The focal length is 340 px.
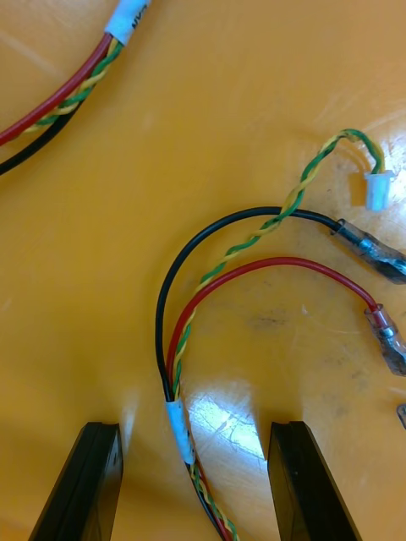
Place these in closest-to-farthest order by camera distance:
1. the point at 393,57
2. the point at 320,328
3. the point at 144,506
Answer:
1. the point at 393,57
2. the point at 320,328
3. the point at 144,506

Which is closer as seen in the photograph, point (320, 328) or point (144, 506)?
point (320, 328)

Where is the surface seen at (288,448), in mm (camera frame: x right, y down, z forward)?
(25, 47, 87)

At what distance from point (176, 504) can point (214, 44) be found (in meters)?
0.13

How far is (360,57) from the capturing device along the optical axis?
0.07 metres

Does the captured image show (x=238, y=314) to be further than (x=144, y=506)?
No

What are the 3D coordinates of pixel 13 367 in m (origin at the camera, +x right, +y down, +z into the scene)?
(-0.050, 0.027, 0.092)

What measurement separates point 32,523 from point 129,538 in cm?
3.4

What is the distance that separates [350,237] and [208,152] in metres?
0.04

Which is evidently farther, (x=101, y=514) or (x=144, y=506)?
(x=144, y=506)

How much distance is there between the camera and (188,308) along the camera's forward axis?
83 millimetres

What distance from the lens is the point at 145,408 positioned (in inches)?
3.82

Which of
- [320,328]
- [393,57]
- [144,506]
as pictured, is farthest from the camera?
[144,506]

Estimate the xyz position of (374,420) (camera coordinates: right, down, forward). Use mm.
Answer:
(54, 46, 100)

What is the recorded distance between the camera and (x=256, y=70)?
0.07 m

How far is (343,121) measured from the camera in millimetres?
72

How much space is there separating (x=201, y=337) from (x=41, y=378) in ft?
0.15

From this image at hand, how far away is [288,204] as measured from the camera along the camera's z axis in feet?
0.22

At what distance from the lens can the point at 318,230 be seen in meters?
0.08

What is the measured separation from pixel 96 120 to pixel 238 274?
47 mm

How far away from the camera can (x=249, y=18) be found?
65 mm

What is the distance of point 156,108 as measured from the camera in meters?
0.07

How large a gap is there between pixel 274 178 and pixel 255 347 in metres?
0.04
